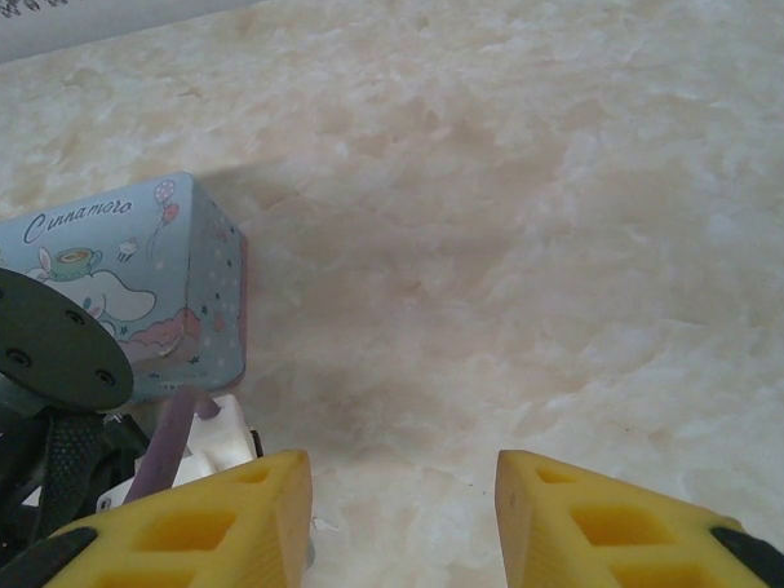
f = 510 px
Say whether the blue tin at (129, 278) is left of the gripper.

Yes

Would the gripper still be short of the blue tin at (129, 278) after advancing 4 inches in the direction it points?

Yes

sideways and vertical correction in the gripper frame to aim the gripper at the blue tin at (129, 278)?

6.4 inches to the left / 2.2 inches down

